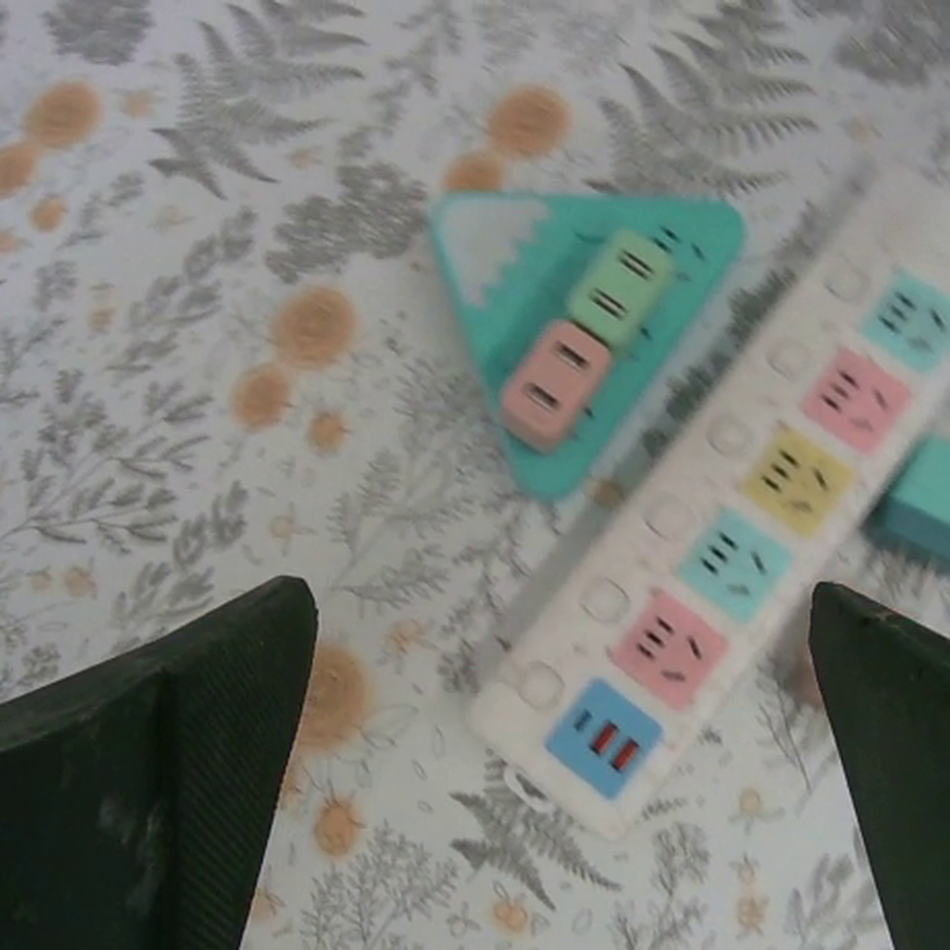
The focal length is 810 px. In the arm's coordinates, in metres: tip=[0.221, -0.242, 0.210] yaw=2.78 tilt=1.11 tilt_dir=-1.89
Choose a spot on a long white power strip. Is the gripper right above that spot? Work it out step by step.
Long white power strip: pixel (768, 473)
Going straight down, the gripper lands at: (607, 646)
Gap right in the picture ≈ 0.065 m
Gap up in the picture ≈ 0.067 m
Picture right, in the arm's axes = (cos(yaw), sin(yaw)) = (cos(2.78), sin(2.78)) = (-0.935, 0.354)
Picture up, in the arm's axes = (-sin(yaw), cos(yaw)) = (-0.354, -0.935)
Move = gap right × picture right + gap up × picture up = 0.065 × (-0.935, 0.354) + 0.067 × (-0.354, -0.935) = (-0.084, -0.040) m
Goal = tip + move = (0.221, -0.242) + (-0.084, -0.040) = (0.137, -0.282) m
Distance to move = √((-0.084)² + (-0.040)²) = 0.093 m
Lined up (within 0.02 m)? 0.093 ≥ 0.02, so no
